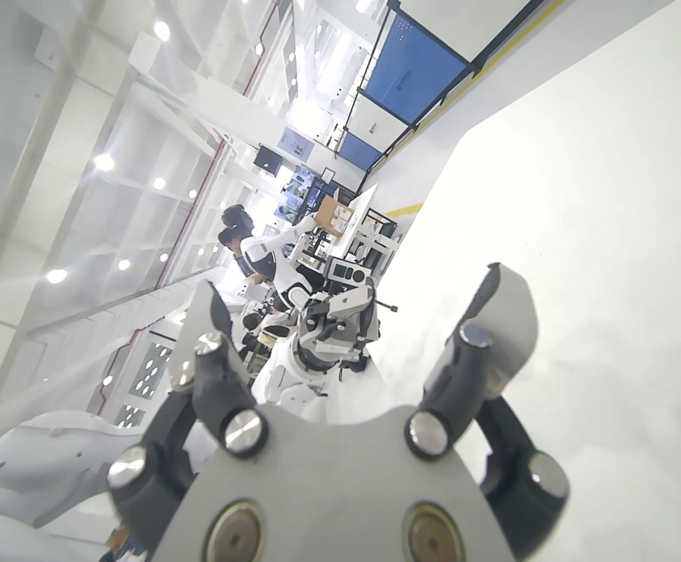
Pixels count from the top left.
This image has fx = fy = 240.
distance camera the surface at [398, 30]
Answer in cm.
About 248.6cm.
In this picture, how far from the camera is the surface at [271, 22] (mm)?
Maybe 4008mm.
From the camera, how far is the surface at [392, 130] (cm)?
403.6cm, roughly.
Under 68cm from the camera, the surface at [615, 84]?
yes
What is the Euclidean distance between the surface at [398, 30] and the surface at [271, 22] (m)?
About 2.918m apart.
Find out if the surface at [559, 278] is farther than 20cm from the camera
yes
